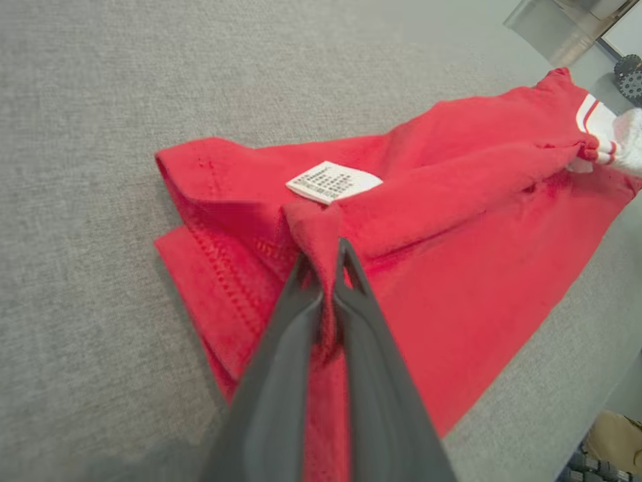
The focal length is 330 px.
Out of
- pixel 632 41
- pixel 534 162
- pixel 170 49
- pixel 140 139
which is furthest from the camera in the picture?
pixel 632 41

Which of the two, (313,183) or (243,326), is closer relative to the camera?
(243,326)

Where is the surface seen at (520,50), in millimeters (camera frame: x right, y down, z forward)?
(282, -269, 444)

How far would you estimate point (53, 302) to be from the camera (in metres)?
0.10

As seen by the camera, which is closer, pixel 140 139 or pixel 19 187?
pixel 19 187

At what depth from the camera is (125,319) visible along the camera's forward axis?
0.11m

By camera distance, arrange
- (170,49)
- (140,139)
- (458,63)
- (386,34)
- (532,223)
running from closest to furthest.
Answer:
(140,139) → (170,49) → (532,223) → (386,34) → (458,63)

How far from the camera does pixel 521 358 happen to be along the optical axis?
179mm

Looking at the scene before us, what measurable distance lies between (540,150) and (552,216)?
64 millimetres

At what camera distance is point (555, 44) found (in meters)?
2.50

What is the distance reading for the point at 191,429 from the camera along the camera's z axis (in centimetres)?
10.3

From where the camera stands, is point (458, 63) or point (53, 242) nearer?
point (53, 242)

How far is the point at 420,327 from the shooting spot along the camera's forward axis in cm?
15.4

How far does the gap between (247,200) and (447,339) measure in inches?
4.56

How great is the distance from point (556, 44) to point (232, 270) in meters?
3.45

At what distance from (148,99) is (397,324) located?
6.00 inches

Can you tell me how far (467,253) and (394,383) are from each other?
0.14 meters

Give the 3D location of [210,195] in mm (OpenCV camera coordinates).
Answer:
(-41, -17, 122)

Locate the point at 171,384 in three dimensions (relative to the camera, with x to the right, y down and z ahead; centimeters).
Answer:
(-4.8, 4.6, 10.4)

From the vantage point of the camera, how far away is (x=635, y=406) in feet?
2.38

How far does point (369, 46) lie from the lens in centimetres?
24.9

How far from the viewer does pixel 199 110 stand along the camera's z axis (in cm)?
15.3
